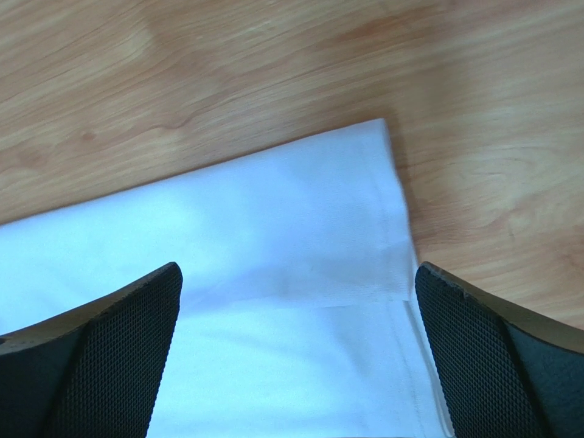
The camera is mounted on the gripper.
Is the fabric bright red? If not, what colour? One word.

White

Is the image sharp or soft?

Slightly soft and blurry

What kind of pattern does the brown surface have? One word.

Woodgrain

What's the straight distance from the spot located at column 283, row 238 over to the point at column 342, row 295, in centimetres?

5.0

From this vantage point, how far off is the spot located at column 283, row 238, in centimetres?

23.1

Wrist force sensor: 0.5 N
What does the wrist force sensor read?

0.5 N

